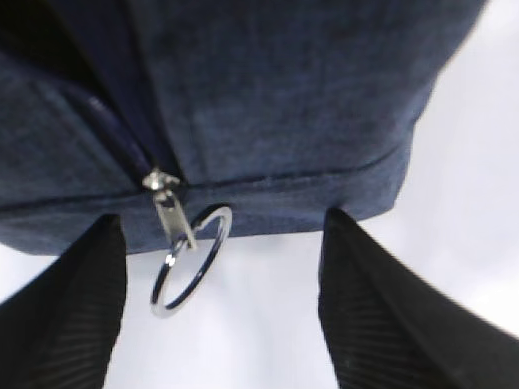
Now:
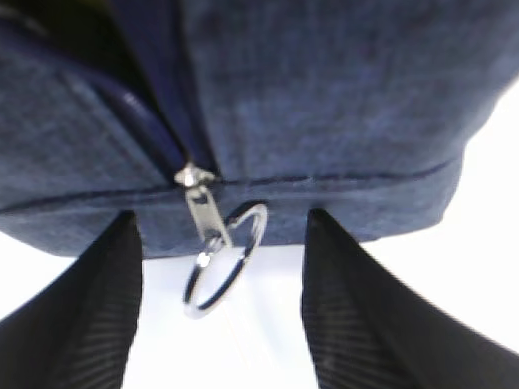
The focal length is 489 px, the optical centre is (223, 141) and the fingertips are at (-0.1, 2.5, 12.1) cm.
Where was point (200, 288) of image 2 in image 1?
[168, 288]
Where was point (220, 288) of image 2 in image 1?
[188, 287]
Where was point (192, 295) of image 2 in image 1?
[160, 295]
